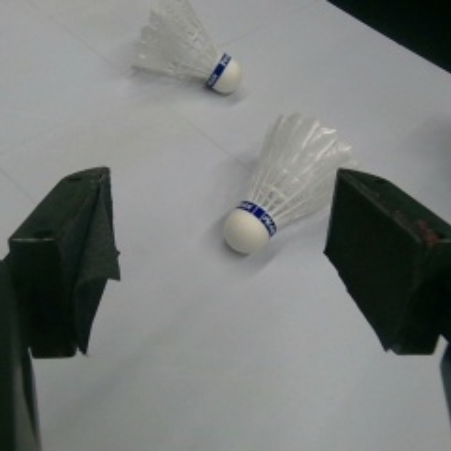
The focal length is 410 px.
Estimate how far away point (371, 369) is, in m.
0.209
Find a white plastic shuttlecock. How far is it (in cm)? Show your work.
Position in the image: (305, 153)
Edge pixels: (264, 245), (322, 127)
Size in the image = √((322 − 264)² + (245 − 127)²) = 131 px
True size ≈ 7.2 cm
Distance from the camera = focal length × true size / size in the image = 410 × 7.2 / 131 = 22.5 cm
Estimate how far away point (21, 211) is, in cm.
21.9
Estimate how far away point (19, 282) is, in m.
0.076
